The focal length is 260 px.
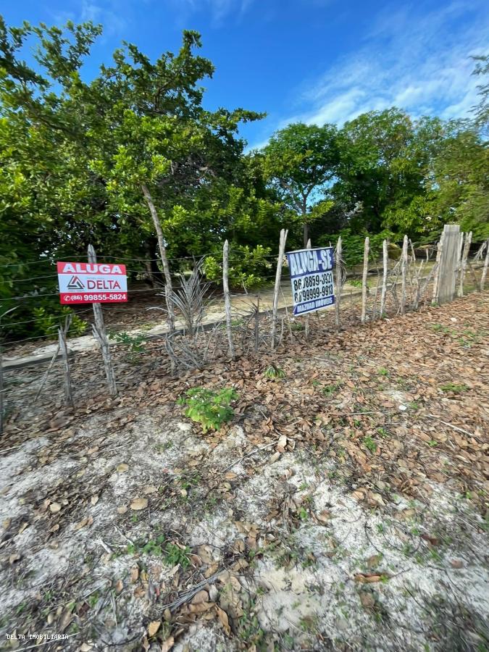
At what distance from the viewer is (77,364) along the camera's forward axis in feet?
14.3

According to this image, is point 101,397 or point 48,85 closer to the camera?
point 101,397

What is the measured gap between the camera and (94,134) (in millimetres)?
5457

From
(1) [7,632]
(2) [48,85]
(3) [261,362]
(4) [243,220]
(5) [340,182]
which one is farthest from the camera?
(5) [340,182]

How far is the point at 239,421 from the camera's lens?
2756mm

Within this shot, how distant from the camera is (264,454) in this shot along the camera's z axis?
2352 mm

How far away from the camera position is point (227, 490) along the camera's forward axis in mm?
2043

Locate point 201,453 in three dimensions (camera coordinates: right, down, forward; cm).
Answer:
(-40, 118, 240)

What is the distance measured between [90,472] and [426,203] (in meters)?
20.5

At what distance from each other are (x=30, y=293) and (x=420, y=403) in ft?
23.2

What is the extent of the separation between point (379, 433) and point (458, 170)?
13.7 m

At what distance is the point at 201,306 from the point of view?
3.86 metres

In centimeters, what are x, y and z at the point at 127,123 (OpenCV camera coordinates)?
(-250, -431, 552)

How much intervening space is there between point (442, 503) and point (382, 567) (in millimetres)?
720

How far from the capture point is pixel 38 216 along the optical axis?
6156 mm

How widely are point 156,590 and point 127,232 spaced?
28.9 ft

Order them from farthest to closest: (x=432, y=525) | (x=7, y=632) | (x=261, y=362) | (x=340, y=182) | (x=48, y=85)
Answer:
(x=340, y=182) > (x=48, y=85) > (x=261, y=362) > (x=432, y=525) > (x=7, y=632)

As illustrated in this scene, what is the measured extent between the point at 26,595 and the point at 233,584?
1.16 metres

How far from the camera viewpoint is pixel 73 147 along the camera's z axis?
6.61 meters

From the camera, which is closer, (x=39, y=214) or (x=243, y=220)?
(x=39, y=214)

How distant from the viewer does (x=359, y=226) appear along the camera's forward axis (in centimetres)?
1784

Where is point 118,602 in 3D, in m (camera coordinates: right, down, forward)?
(-0.69, 1.51, 1.41)

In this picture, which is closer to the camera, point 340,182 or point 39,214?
point 39,214
